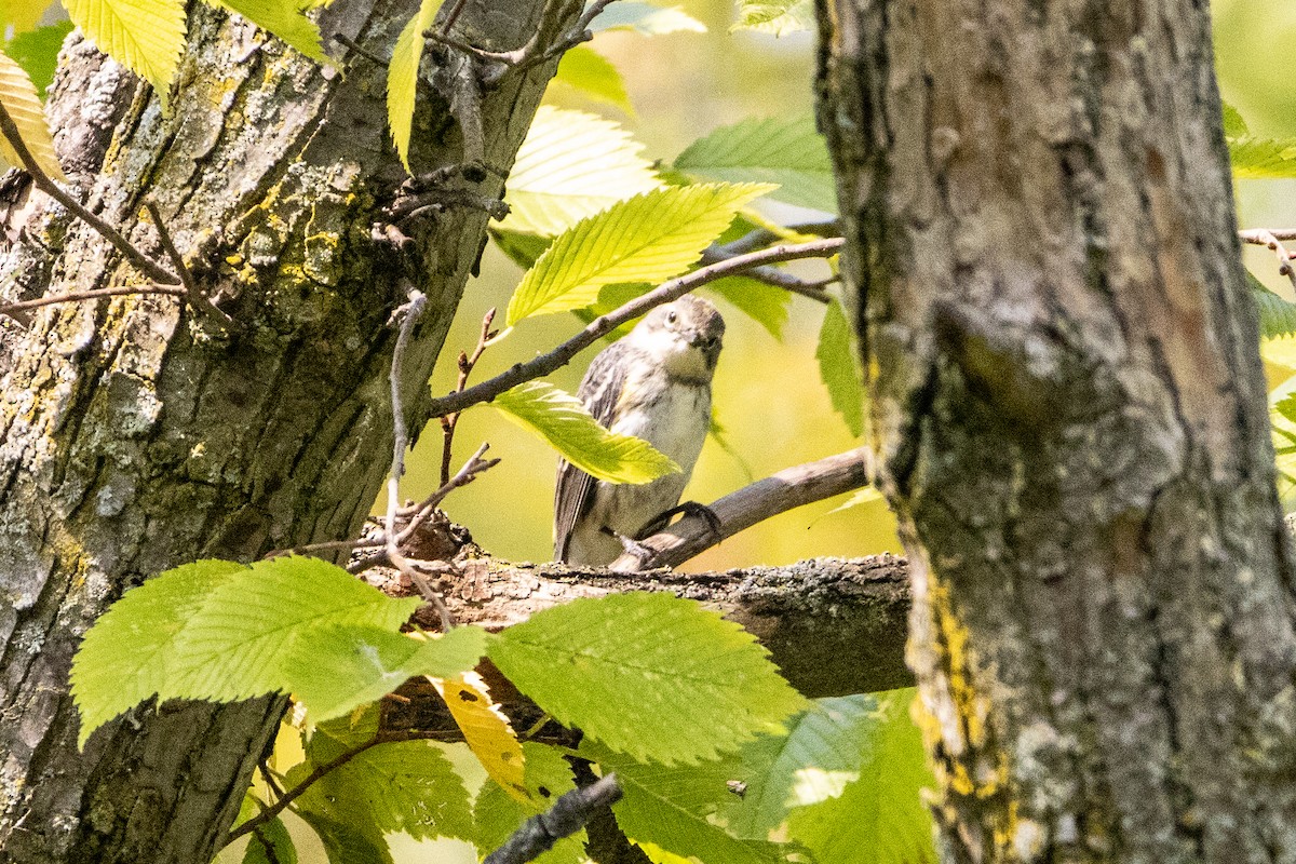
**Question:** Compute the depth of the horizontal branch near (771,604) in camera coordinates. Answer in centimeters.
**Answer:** 69.9 cm or so.

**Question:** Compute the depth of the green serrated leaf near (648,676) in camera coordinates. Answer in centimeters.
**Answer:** 52.3 cm or so.

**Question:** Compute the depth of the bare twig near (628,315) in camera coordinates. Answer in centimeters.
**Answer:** 64.5 cm or so.

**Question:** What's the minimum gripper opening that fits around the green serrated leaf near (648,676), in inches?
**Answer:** Roughly 1.9 in.

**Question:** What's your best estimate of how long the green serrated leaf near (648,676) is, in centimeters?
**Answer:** Somewhere around 9.4 cm.

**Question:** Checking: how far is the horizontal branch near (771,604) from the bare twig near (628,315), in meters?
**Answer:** Roughly 0.137 m in a straight line.

